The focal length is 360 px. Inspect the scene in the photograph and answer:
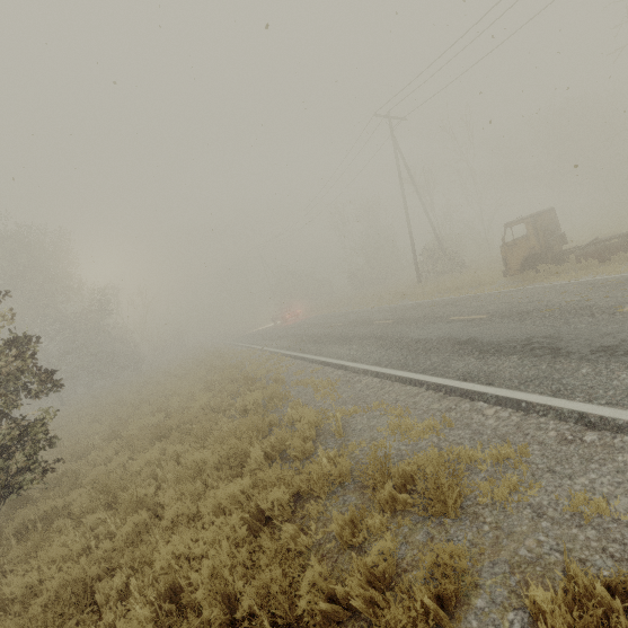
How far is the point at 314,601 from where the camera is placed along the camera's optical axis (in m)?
3.05

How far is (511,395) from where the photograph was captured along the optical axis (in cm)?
540

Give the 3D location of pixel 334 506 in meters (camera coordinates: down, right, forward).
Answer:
(2.51, 0.27, 4.56)

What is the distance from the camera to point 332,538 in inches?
159

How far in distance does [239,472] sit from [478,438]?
162 inches

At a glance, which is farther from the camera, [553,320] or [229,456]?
[553,320]

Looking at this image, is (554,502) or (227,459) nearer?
(554,502)

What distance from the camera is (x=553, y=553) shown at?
2843 mm

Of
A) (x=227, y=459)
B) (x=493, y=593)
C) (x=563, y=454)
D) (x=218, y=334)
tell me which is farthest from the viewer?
(x=218, y=334)

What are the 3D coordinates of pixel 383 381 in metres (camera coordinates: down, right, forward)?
(1.65, 1.69, 8.52)

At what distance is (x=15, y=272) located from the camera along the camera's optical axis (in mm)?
25680

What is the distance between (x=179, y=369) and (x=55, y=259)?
16.1 metres

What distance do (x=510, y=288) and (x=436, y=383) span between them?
8.99 meters

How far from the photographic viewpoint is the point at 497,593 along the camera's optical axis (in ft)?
8.82

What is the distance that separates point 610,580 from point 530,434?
7.79 feet

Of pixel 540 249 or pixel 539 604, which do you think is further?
pixel 540 249

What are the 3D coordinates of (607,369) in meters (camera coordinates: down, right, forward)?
(0.81, 4.24, 5.00)

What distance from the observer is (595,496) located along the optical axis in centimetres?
323

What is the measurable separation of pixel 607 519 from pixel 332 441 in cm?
416

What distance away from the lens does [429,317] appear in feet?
42.5

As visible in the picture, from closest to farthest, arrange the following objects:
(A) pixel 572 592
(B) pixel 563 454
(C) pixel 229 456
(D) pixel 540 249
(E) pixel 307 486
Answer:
(A) pixel 572 592
(B) pixel 563 454
(E) pixel 307 486
(C) pixel 229 456
(D) pixel 540 249
